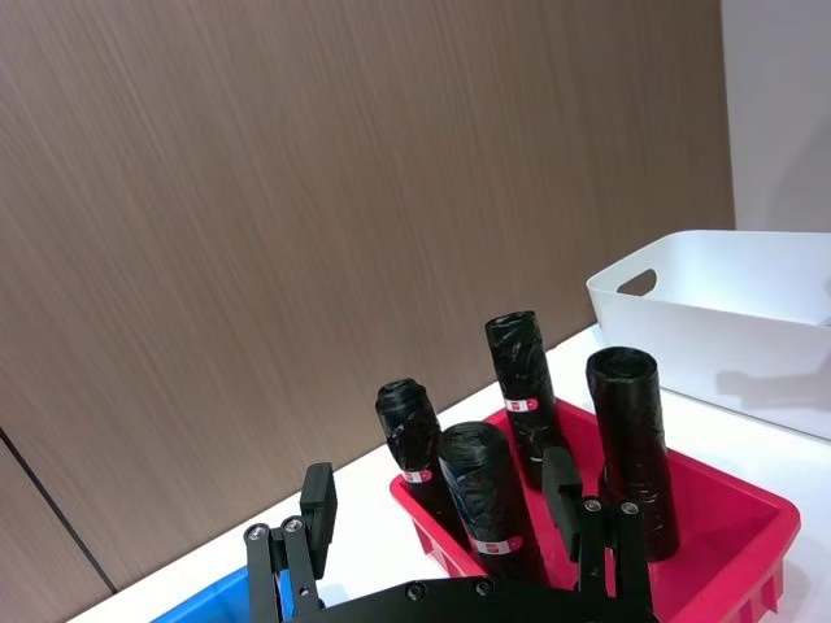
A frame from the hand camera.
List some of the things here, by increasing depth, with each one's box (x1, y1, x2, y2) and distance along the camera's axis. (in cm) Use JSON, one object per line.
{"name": "black plastic roll", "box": [439, 422, 547, 584], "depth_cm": 29.1}
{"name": "black plastic roll", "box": [587, 347, 679, 561], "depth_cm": 31.5}
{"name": "red plastic basket", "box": [391, 401, 800, 623], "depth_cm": 33.8}
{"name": "black plastic roll", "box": [375, 379, 467, 546], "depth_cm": 38.2}
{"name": "black plastic roll", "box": [484, 310, 566, 489], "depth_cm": 42.9}
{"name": "white plastic bin", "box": [587, 231, 831, 439], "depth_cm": 43.7}

